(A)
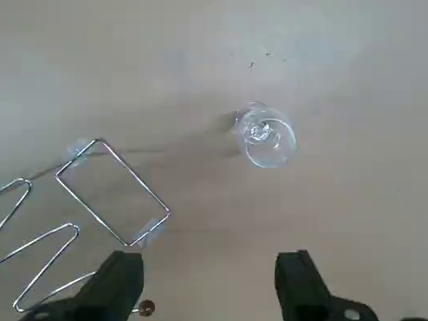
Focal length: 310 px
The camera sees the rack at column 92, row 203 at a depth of 61.3 cm.
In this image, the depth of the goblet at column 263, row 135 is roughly 57.2 cm.
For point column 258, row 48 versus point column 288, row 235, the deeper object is point column 288, row 235.
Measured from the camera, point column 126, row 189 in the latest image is 60.4 cm away.
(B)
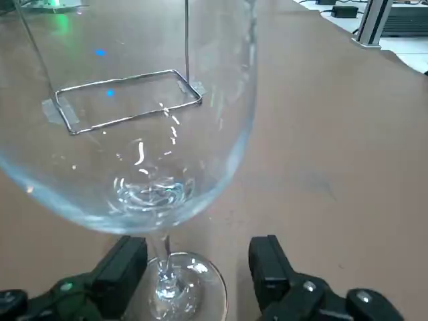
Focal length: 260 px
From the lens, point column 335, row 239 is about 20.7 cm away.
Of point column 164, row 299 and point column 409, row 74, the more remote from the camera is point column 409, row 74.
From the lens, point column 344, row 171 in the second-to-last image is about 58.7 cm away.
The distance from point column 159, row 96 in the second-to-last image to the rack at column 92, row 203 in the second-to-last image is 24.6 cm.
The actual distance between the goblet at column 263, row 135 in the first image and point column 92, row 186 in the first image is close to 33.7 cm.
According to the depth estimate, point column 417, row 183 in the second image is 26.0 cm from the camera.
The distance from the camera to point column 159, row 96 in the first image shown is 55.9 cm.
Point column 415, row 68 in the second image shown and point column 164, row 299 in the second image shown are 65.7 cm apart.
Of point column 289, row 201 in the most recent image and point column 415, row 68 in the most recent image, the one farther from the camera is point column 415, row 68 in the most recent image.
